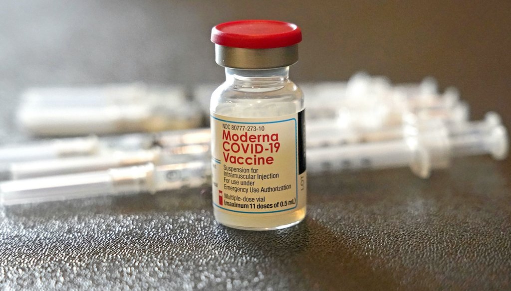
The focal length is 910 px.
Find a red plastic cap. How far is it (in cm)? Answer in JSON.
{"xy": [256, 34], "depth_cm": 21.6}
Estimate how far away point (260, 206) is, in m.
0.229
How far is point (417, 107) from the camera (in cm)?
31.8
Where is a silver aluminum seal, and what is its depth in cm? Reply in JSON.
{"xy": [255, 57], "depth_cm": 21.7}
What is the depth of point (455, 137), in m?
0.285
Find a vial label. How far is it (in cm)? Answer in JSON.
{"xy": [259, 164], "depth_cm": 22.6}
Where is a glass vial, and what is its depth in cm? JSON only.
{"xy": [257, 127], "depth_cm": 22.3}
